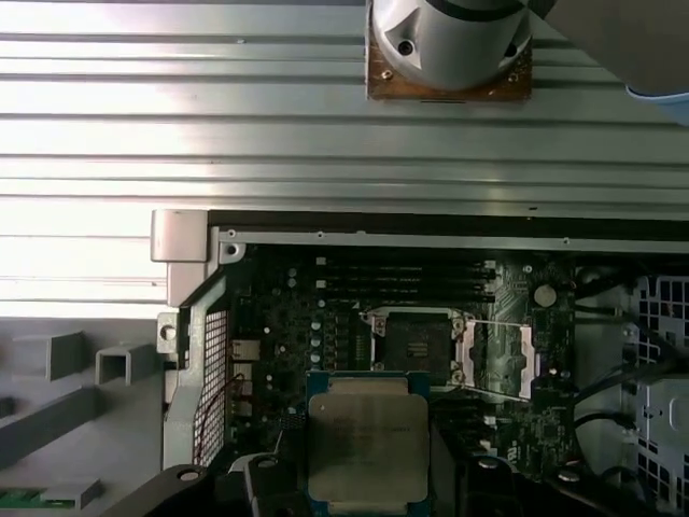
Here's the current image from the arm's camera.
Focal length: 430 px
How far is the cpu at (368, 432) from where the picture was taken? 150 mm
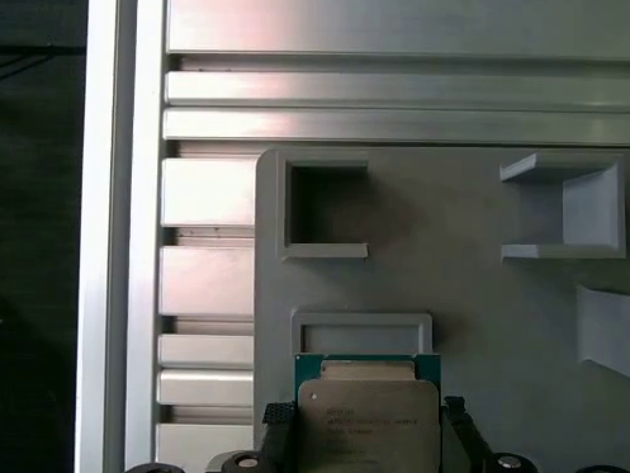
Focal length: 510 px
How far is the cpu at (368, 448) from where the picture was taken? 147 mm
